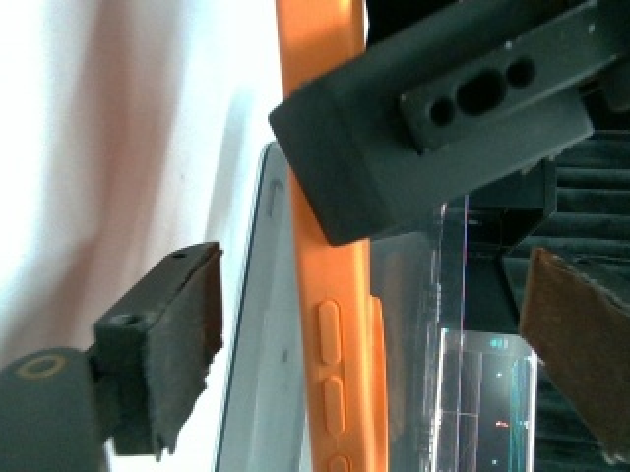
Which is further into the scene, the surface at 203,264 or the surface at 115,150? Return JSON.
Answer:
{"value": "surface at 115,150"}
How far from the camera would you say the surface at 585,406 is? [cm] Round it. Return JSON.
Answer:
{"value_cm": 7}
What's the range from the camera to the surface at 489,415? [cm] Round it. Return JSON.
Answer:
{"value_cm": 139}
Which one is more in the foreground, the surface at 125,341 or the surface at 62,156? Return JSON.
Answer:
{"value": "surface at 125,341"}
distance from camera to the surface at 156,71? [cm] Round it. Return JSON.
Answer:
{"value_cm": 13}
